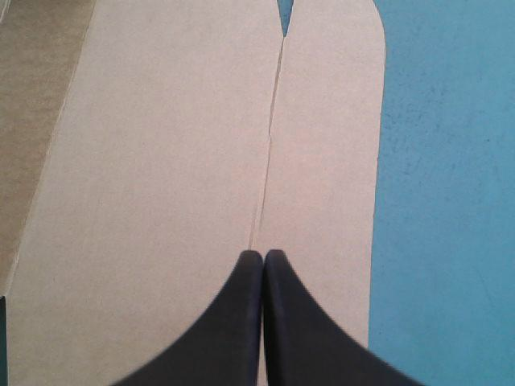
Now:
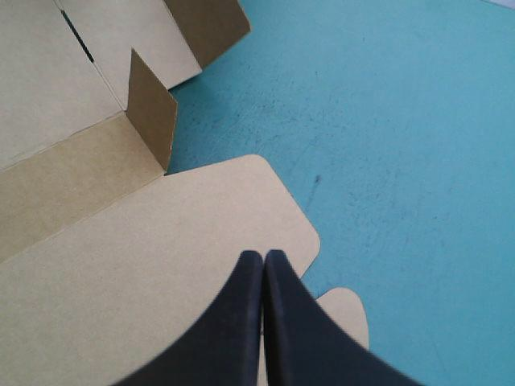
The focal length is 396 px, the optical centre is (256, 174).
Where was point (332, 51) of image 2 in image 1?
out of view
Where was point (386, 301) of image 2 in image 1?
[427, 234]
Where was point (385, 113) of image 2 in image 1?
[431, 19]
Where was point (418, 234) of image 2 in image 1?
[467, 159]
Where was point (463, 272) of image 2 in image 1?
out of view
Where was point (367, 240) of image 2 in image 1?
[406, 167]
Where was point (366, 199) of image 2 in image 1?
[406, 120]
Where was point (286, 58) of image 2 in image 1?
out of view
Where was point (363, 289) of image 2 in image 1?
[401, 222]
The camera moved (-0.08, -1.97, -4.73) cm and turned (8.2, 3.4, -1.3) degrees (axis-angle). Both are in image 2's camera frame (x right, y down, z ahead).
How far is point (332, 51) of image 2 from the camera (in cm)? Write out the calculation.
Match in image 1: out of view, so can't triangulate
Depth ≈ 51.8 cm
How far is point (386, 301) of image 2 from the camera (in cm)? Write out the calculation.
Match in image 1: (427, 234)
Lens distortion: small
Corrected for the turn = (427, 234) rotated by (-8.2, -3.4, 1.3) degrees = (403, 295)
Disparity in x = 403 - 386 = 17 px
Pixels from centre = 403 - 256 = 147 px
Depth = (focal length · move right - pixels from centre · move ahead) / disparity = (396 · (-0.08) - 147 · (-4.73)) / 17 = (-31.68 - (-695.31)) / 17 = 663.63 / 17 = 39.0 cm
